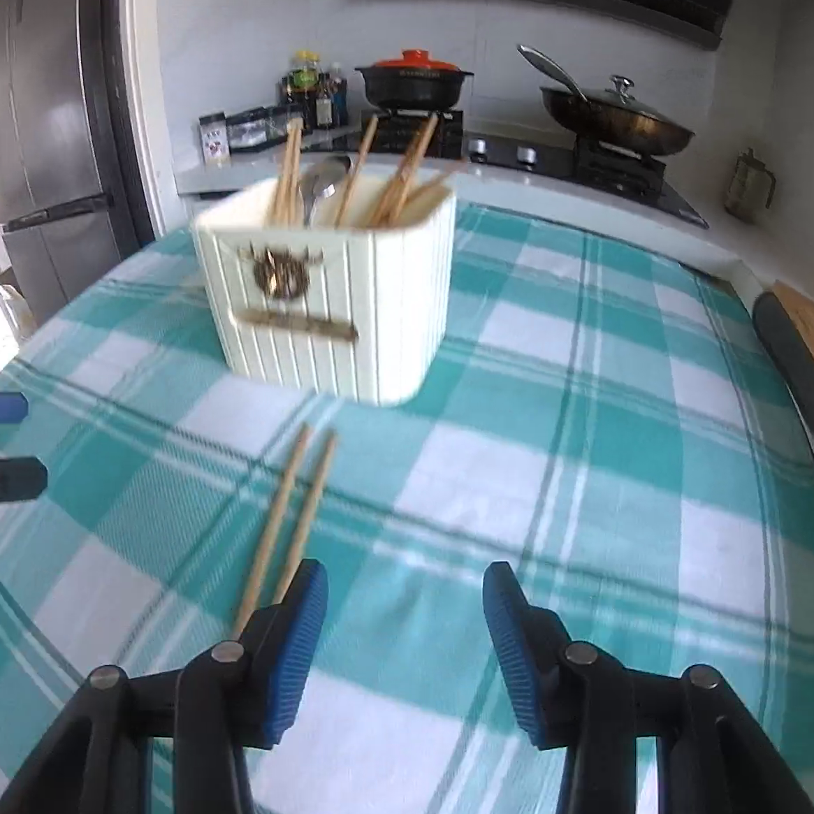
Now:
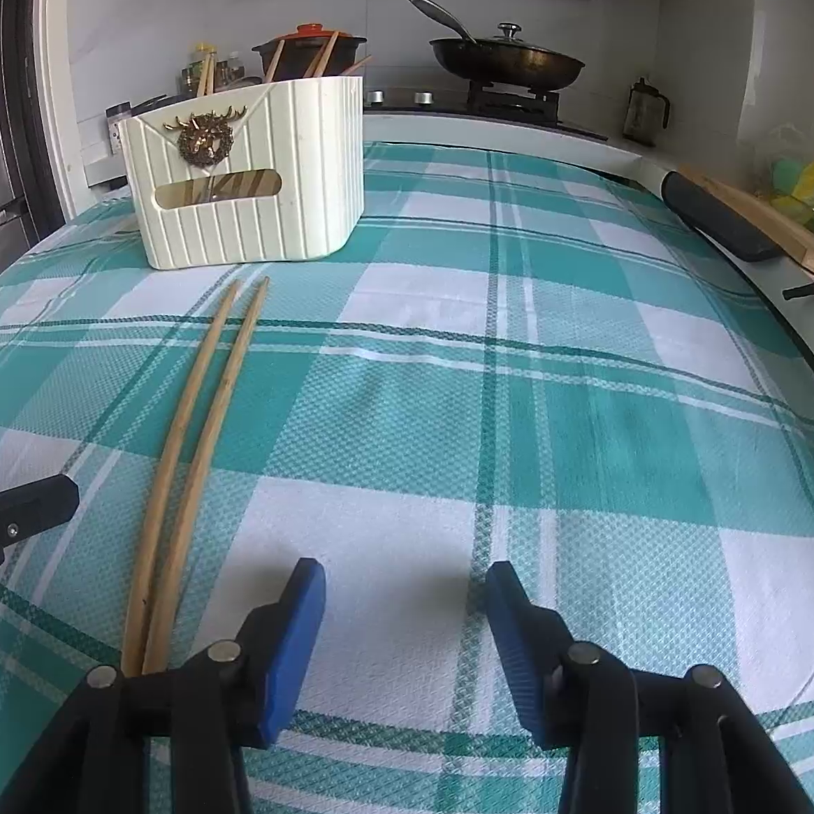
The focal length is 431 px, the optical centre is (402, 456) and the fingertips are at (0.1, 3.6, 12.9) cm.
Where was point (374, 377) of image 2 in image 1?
[413, 587]
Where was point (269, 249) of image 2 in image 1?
[343, 387]
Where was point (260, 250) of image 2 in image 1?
[334, 386]
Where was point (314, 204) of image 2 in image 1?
[389, 360]
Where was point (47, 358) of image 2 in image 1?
[124, 458]
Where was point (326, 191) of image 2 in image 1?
[403, 348]
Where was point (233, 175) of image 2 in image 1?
[310, 316]
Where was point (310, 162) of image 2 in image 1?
[388, 323]
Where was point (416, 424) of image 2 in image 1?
[438, 641]
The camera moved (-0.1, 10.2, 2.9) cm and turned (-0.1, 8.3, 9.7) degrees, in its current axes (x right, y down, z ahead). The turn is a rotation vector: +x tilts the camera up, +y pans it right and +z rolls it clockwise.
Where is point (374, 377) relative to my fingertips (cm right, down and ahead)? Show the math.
In image 1: (413, 587)
Lens distortion: small
Corrected for the turn = (413, 587) rotated by (0.1, -8.3, -9.7) degrees = (373, 588)
Shift in y = 588 - 377 = 211 px
Pixels from centre = 588 - 456 = 132 px
Depth = (focal length * move down - pixels from centre * move ahead) / shift = (431 * 10.2 - 132 * 2.9) / 211 = (4396.2 - 382.8) / 211 = 4013.4 / 211 = 19.0 cm
Right of the camera = (x - centre x) * depth / focal length = (374 - 402) * 19.0 / 431 = -1.2 cm
Down from the camera = (y - centre y) * depth / focal length = (377 - 456) * 19.0 / 431 = -3.5 cm
Offset = (right, down, depth) - fingertips = (-1.2, -3.5, 19.0) - (0.1, 3.6, 12.9) = (-1.3, -7.1, 6.1) cm
Would the fingertips close on that exact spot? no
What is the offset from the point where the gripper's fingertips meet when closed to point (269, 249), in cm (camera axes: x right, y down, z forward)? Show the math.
In image 1: (343, 387)
Lens distortion: too large to triangulate
Depth: about 25.3 cm
Right of the camera: about -8.9 cm
Down from the camera: about -13.7 cm
Offset = (right, down, depth) - fingertips = (-8.9, -13.7, 25.3) - (0.1, 3.6, 12.9) = (-9.0, -17.3, 12.4) cm
Would the fingertips close on that exact spot? no
